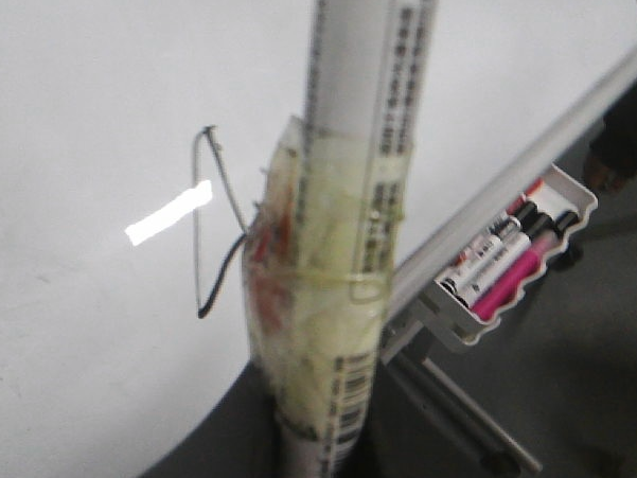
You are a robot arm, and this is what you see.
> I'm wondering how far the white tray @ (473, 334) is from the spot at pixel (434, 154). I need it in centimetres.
Approximately 22.4 cm.
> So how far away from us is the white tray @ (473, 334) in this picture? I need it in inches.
I'd say 17.7 in.
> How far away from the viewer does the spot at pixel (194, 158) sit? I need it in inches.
7.9 in, roughly.
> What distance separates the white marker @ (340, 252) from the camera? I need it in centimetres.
About 5.9 cm from the camera.
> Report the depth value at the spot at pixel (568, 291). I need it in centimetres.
Maybe 135.1 cm.
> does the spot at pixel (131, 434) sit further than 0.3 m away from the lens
no
